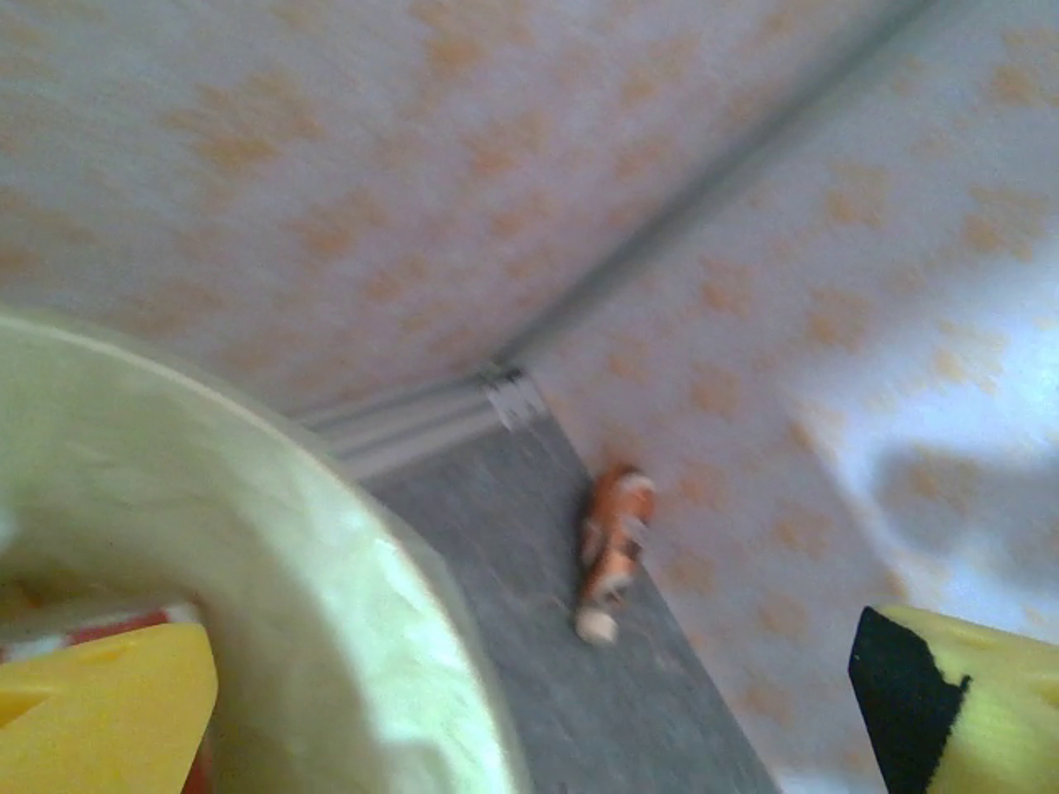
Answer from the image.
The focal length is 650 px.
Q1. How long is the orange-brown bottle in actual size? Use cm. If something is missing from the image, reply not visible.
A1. I'd put the orange-brown bottle at 16.8cm.

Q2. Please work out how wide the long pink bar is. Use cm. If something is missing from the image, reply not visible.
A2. not visible

